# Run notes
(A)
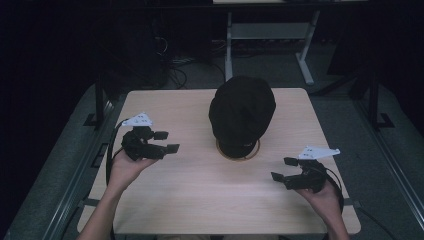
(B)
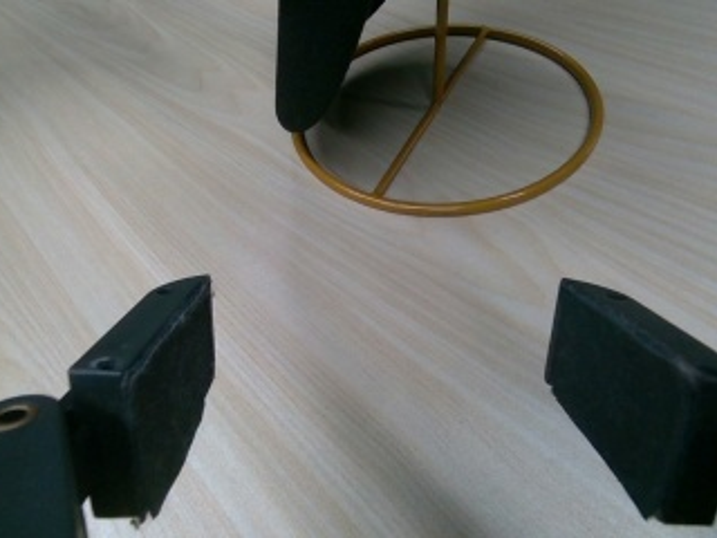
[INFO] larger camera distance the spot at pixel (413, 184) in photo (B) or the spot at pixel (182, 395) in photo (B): the spot at pixel (413, 184) in photo (B)
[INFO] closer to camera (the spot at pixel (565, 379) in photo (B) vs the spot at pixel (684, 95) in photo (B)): the spot at pixel (565, 379) in photo (B)
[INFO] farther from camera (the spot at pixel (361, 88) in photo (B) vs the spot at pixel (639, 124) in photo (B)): the spot at pixel (361, 88) in photo (B)
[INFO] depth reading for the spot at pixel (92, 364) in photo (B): 62 millimetres
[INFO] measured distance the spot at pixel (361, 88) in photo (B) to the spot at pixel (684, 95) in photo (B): 165 millimetres
